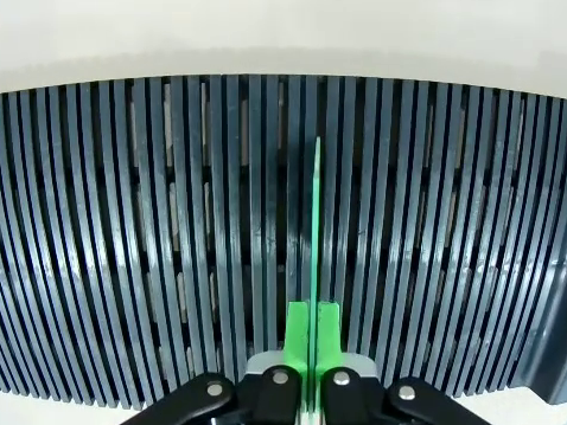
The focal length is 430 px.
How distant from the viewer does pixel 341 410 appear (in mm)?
91

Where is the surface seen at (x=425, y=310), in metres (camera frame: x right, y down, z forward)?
(0.072, 0.051, 0.206)

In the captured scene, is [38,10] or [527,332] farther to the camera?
[527,332]

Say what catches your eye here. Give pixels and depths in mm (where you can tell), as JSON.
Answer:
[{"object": "slotted rack", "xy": [103, 250], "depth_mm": 187}, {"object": "BCB", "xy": [314, 237]}]

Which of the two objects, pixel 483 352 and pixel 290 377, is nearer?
pixel 290 377

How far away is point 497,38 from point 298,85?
107mm

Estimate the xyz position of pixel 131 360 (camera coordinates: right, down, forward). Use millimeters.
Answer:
(-83, 80, 211)

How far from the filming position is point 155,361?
209 mm

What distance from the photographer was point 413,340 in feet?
0.690

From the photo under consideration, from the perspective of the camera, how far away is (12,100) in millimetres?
161

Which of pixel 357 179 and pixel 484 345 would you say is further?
pixel 484 345

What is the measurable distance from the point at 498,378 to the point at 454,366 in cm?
3.8

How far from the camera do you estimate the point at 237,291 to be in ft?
0.645

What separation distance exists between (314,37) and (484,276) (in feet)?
0.481

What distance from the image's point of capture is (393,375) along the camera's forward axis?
21.8 cm

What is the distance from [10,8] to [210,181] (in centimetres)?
14.0

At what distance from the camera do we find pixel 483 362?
0.219 meters

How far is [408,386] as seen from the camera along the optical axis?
9.8 cm
